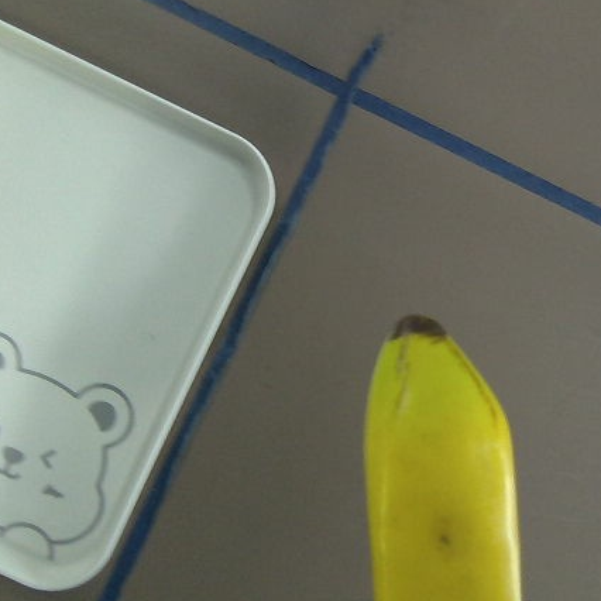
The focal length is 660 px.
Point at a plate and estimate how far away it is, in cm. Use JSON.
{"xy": [72, 275], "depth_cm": 36.7}
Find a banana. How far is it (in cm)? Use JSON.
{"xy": [447, 487], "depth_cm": 12.8}
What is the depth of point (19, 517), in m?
0.36
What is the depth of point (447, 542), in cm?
12.6
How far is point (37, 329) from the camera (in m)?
0.36
